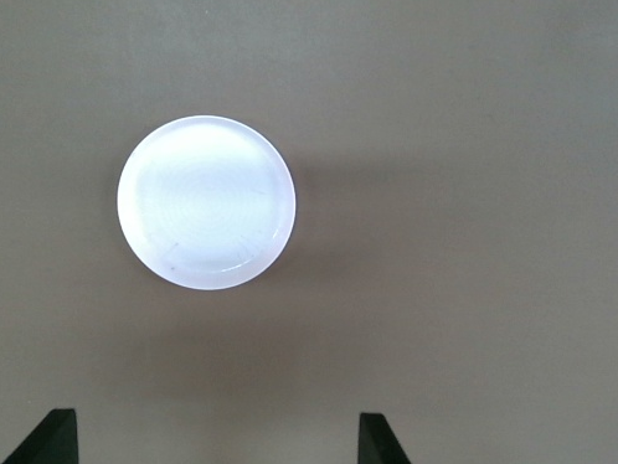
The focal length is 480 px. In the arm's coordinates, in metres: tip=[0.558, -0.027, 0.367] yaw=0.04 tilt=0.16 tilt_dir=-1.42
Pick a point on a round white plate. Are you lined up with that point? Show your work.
Round white plate: pixel (205, 185)
Where the gripper would land: (233, 211)
Error right in the picture ≈ -0.029 m
Error up in the picture ≈ 0.028 m
Picture right, in the arm's axes = (cos(yaw), sin(yaw)) = (cos(0.04), sin(0.04)) = (0.999, 0.040)
Picture up, in the arm's axes = (-sin(yaw), cos(yaw)) = (-0.040, 0.999)
Move = error right × picture right + error up × picture up = -0.029 × (0.999, 0.040) + 0.028 × (-0.040, 0.999) = (-0.030, 0.027) m
New position = tip + move = (0.558, -0.027) + (-0.030, 0.027) = (0.528, 0.000) m
Distance to move = √((-0.030)² + 0.027²) = 0.040 m
Lined up (within 0.02 m)? 0.040 ≥ 0.02, so no
